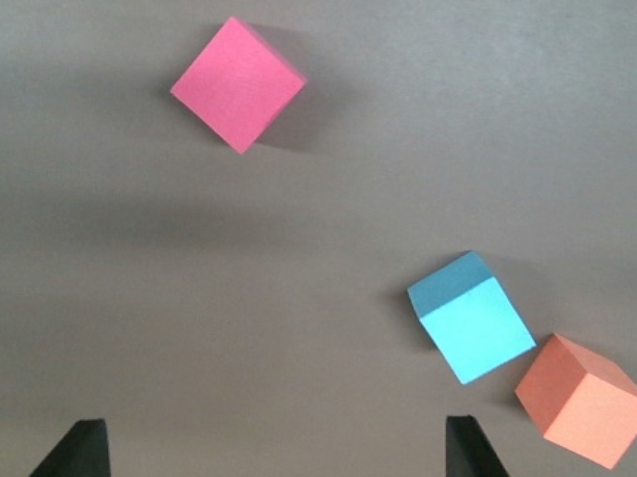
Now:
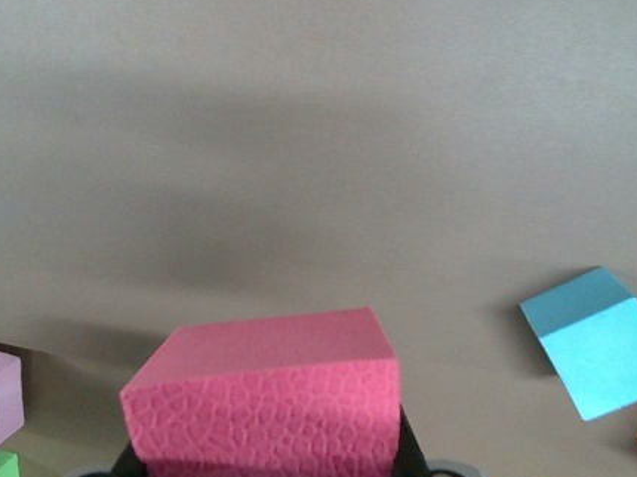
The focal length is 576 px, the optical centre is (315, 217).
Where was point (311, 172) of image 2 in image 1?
[213, 187]
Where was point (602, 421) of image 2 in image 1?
[479, 383]
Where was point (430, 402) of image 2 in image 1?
[338, 382]
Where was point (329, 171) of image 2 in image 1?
[229, 184]
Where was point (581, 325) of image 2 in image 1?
[452, 304]
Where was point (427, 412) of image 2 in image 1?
[336, 391]
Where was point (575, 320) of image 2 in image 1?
[448, 300]
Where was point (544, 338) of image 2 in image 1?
[423, 318]
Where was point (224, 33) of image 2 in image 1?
[119, 64]
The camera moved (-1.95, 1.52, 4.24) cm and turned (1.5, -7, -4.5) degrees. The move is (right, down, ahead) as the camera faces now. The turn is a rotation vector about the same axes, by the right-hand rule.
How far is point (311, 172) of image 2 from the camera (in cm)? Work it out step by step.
Match in image 1: (213, 187)
Lens distortion: small
Corrected for the turn = (213, 187) rotated by (-1.5, 7, 4.5) degrees = (286, 197)
Shift in x = 286 - 311 = -25 px
Pixels from centre = 286 - 315 = -29 px
Depth = (focal length * move right - pixels from centre * move ahead) / shift = (576 * (-1.95) - (-29) * 4.24) / (-25) = (-1123.2 - (-122.96)) / (-25) = -1000.24 / (-25) = 40.0 cm
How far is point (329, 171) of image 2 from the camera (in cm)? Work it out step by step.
Match in image 1: (229, 184)
Lens distortion: small
Corrected for the turn = (229, 184) rotated by (-1.5, 7, 4.5) degrees = (302, 196)
Shift in x = 302 - 329 = -27 px
Pixels from centre = 302 - 315 = -13 px
Depth = (focal length * move right - pixels from centre * move ahead) / shift = (576 * (-1.95) - (-13) * 4.24) / (-27) = (-1123.2 - (-55.12)) / (-27) = -1068.08 / (-27) = 39.6 cm
